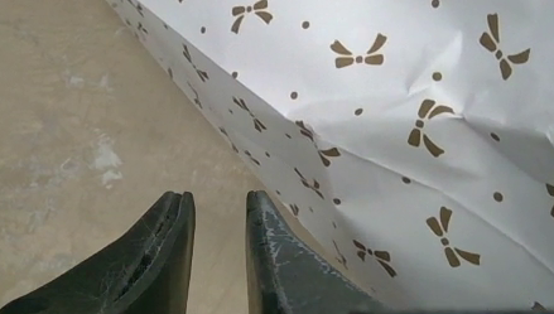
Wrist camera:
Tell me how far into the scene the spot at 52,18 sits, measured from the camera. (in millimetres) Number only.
375
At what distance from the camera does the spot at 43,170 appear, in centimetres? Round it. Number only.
36
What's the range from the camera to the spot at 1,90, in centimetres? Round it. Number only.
37
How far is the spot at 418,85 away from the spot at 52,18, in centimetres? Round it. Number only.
30
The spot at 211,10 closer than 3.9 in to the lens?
no
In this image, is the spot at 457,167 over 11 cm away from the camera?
yes
